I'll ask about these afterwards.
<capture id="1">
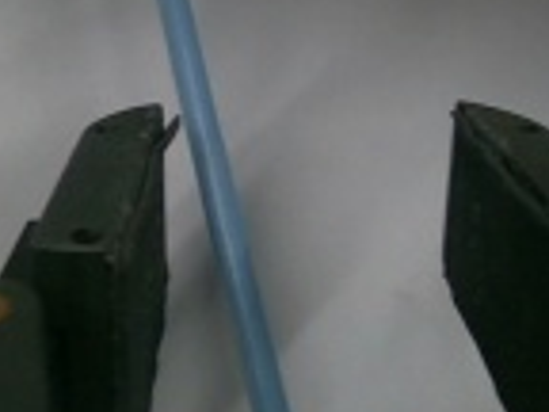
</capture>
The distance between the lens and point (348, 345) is 5 in.
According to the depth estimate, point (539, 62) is 6 in from the camera.
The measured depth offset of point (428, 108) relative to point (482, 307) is 2 in.
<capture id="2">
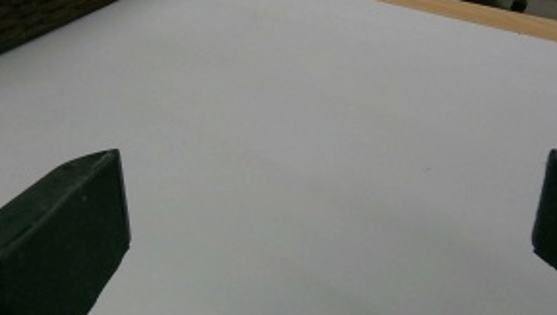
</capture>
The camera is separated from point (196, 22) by 17 in.
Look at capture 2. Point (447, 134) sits 12 in from the camera.
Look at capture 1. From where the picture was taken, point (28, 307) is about 3 in away.
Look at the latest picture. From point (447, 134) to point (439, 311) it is 5 in.
